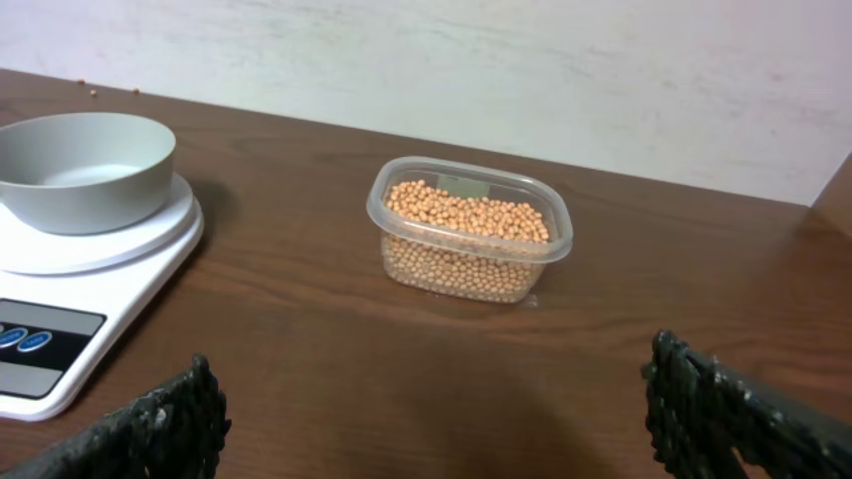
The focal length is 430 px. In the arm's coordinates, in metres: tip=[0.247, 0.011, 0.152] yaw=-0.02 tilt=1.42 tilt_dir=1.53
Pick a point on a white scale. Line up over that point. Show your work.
White scale: pixel (81, 281)
Spot straight below the gripper: below the image
Offset right in the image ≈ -0.207 m
Offset up in the image ≈ 0.158 m
Image right, in the arm's axes = (cos(yaw), sin(yaw)) = (cos(-0.02), sin(-0.02)) = (1.000, -0.020)
Image up, in the arm's axes = (-sin(yaw), cos(yaw)) = (0.020, 1.000)
Move = offset right × image right + offset up × image up = -0.207 × (1.000, -0.020) + 0.158 × (0.020, 1.000) = (-0.204, 0.162) m
Target = tip + move = (0.247, 0.011) + (-0.204, 0.162) = (0.043, 0.173) m
Distance to move = √((-0.204)² + 0.162²) = 0.260 m
Lined up before moving (within 0.02 m)? 0.260 ≥ 0.02, so no
